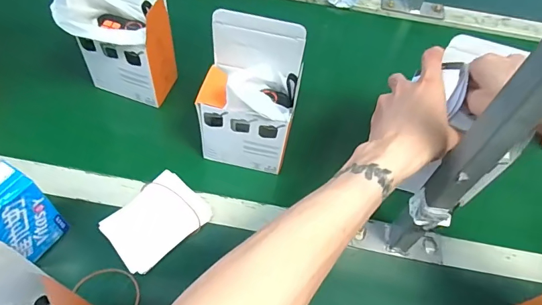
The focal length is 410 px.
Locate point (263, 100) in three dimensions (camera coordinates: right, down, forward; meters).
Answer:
(-0.008, -0.054, 0.423)

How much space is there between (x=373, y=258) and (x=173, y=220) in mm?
232

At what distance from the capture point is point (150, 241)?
440mm

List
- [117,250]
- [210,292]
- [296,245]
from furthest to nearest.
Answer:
[117,250] > [296,245] > [210,292]

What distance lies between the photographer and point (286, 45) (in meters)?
0.416

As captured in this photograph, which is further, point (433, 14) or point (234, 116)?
point (433, 14)

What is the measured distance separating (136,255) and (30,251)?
104mm

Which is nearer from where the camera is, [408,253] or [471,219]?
[408,253]

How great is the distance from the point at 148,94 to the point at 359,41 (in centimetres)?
38.7

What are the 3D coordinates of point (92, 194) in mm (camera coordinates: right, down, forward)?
(-213, 50, 478)

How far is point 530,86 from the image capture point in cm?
25.4

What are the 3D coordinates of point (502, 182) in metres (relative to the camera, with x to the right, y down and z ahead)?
(0.343, 0.045, 0.608)

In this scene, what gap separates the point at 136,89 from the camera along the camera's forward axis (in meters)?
0.543

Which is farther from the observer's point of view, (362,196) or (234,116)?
(234,116)

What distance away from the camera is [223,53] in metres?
0.441

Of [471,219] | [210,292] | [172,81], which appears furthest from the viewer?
[471,219]

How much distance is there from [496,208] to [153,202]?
50.5 centimetres

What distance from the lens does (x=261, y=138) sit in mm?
461

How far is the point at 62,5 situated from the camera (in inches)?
17.46

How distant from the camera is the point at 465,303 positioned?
0.449 m

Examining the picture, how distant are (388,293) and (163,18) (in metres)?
0.408

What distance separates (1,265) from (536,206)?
641 mm

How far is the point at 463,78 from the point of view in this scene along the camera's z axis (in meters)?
0.402
